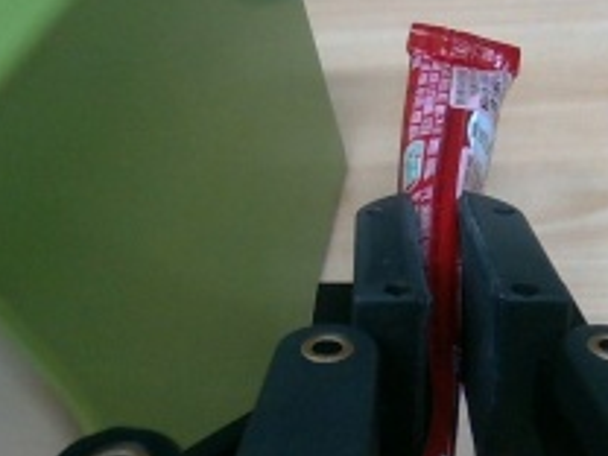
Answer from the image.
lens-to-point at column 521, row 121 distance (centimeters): 23.8
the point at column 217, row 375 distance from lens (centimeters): 14.3
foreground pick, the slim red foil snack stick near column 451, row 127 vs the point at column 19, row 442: point at column 19, row 442
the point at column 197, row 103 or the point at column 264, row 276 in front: point at column 197, row 103
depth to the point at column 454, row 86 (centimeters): 12.0
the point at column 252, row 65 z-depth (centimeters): 16.1
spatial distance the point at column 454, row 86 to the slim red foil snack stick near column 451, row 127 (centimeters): 1.0
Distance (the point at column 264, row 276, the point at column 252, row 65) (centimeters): 5.4
